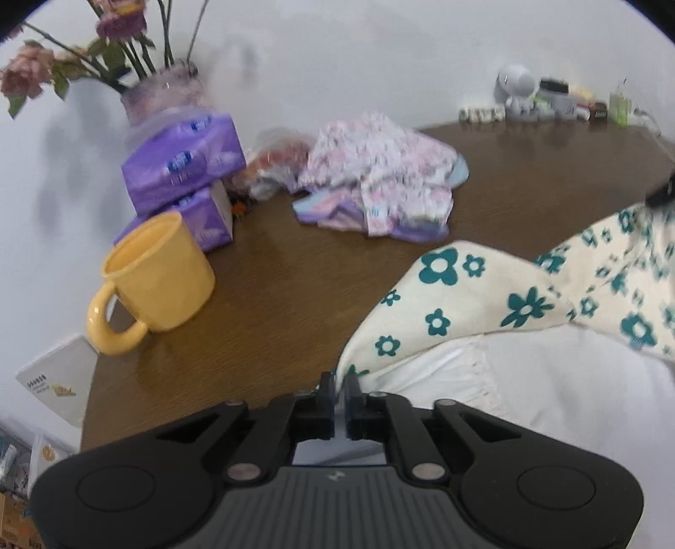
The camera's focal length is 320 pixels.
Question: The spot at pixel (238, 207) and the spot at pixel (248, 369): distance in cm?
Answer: 27.3 cm

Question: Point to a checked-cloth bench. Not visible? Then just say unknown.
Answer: unknown

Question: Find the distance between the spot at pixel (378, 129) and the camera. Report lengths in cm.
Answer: 38.0 cm

